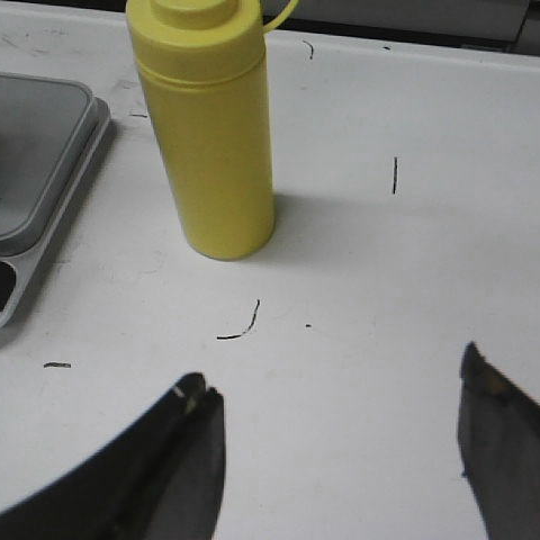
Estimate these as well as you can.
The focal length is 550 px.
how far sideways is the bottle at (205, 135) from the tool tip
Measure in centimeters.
6.6 centimetres to the left.
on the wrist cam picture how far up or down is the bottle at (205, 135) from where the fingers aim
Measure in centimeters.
3.0 centimetres up.
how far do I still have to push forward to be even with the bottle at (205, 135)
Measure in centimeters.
About 18.5 centimetres.
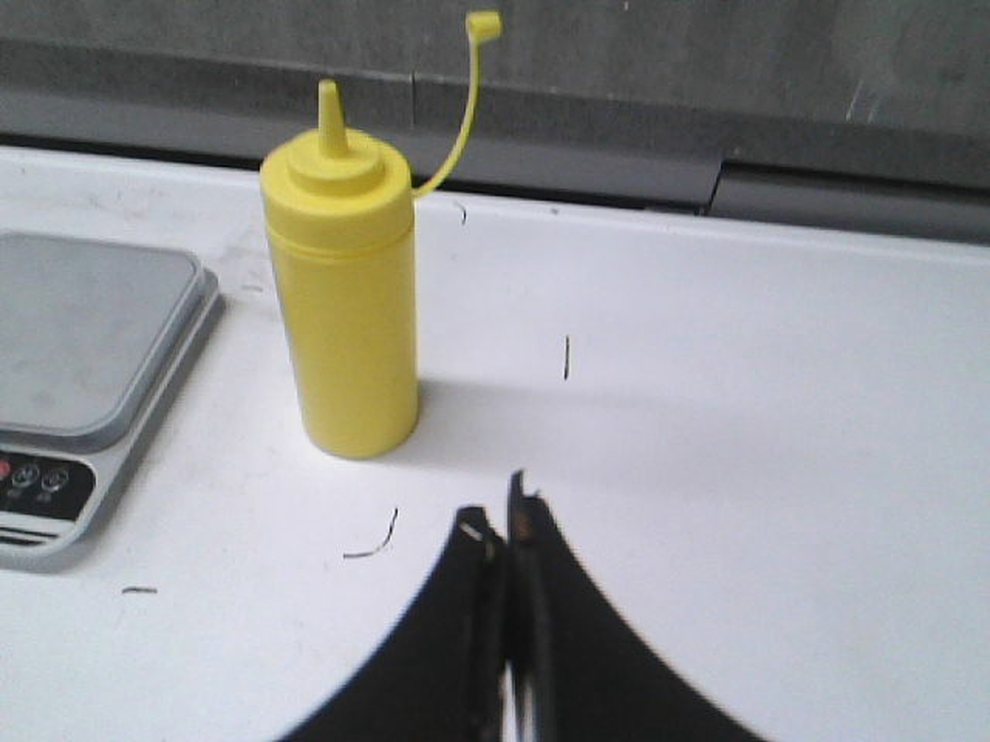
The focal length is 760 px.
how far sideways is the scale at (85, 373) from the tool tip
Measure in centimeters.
21.2 centimetres to the left.
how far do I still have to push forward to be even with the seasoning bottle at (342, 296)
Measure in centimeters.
About 21.1 centimetres.
